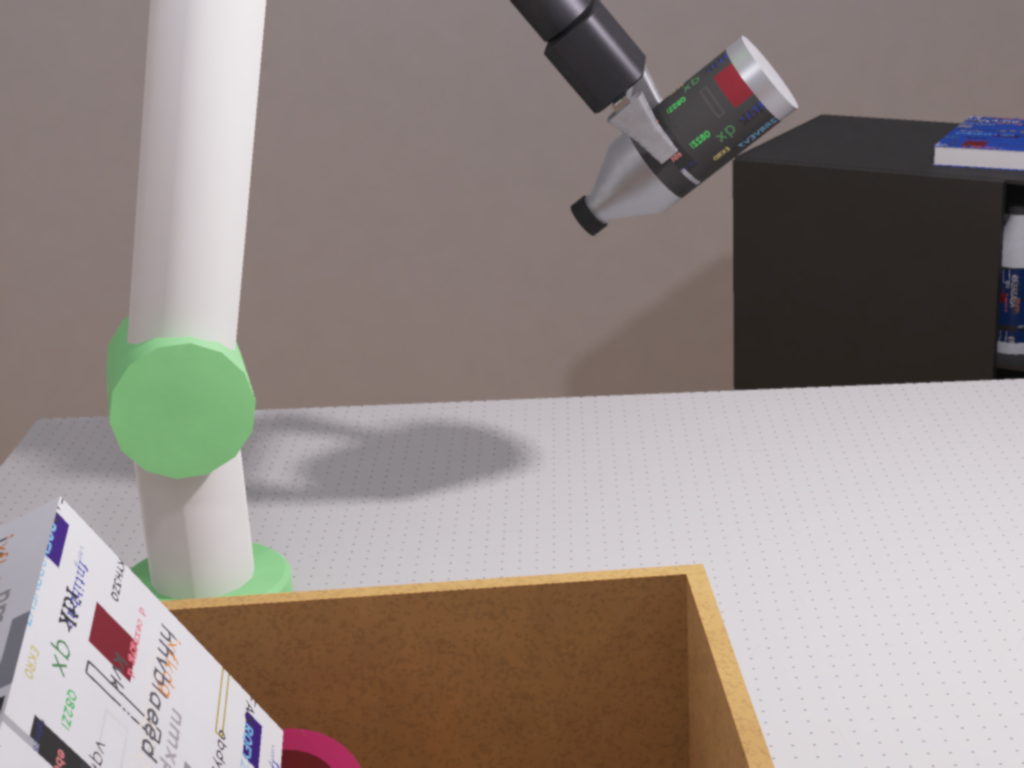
Distance from camera: which is greater, the point at column 397, row 712 or the bottle seen at column 698, row 134?
(A) the point at column 397, row 712
(B) the bottle seen at column 698, row 134
Answer: (B) the bottle seen at column 698, row 134
Need the closer of the point at column 673, row 764 and the point at column 471, row 237 to the camera.
(A) the point at column 471, row 237
(B) the point at column 673, row 764
Answer: (B) the point at column 673, row 764
What depth would a depth sensor at the camera report for the point at column 268, row 182?
(A) 5.38 m
(B) 3.40 m
(C) 2.16 m
(D) 1.37 m
Answer: (B) 3.40 m
From the camera, how far is the point at column 54, row 128?
(A) 6.89 m
(B) 3.28 m
(C) 14.48 m
Answer: (B) 3.28 m
Camera-to-point at column 567, row 578 range?
(A) 0.95 m
(B) 0.61 m
(C) 1.48 m
(D) 0.39 m
Answer: (A) 0.95 m
